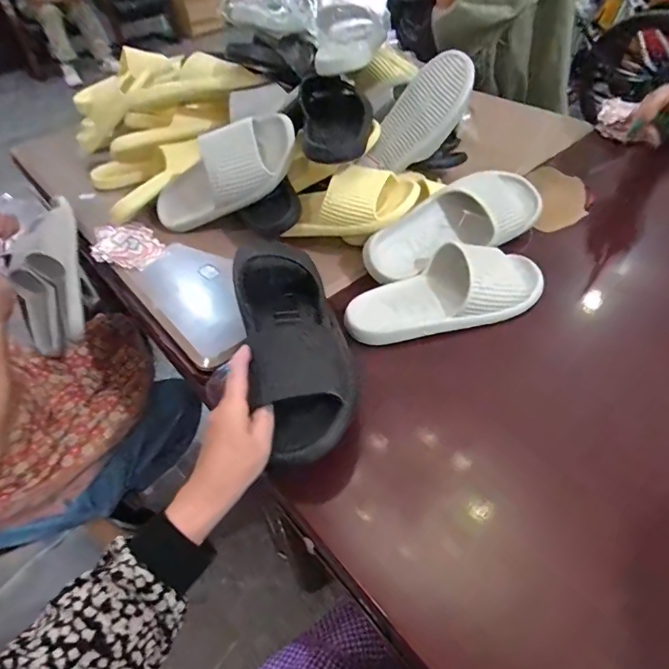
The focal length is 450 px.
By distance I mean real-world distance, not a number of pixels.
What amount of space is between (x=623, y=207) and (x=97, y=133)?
1083mm

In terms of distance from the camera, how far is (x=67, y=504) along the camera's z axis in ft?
2.549

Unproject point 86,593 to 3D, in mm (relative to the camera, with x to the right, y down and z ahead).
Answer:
(-194, 202, 355)

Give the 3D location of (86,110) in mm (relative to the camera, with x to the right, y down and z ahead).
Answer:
(-548, -494, 1002)

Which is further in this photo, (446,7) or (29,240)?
(446,7)

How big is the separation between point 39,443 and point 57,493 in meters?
0.091

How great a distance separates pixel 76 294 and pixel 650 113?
1032 mm

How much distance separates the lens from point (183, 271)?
0.714 metres

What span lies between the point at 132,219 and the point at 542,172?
0.747m

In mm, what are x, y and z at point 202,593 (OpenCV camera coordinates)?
(-309, 606, 1061)

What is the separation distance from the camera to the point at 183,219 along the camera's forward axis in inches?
30.22

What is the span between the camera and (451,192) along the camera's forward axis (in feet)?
2.163

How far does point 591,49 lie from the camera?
2.272 metres

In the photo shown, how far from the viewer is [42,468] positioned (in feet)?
2.453

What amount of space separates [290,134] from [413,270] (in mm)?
282

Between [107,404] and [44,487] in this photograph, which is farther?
[107,404]

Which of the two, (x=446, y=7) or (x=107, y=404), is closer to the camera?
(x=107, y=404)

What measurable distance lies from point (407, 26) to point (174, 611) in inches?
65.26

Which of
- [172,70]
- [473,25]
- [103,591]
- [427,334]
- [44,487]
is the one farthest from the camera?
[473,25]

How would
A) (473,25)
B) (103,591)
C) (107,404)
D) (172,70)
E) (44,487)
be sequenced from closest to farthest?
(103,591) < (44,487) < (107,404) < (172,70) < (473,25)

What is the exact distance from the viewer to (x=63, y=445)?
769mm

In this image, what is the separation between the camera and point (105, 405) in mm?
847

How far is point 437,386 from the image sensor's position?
59.8 centimetres
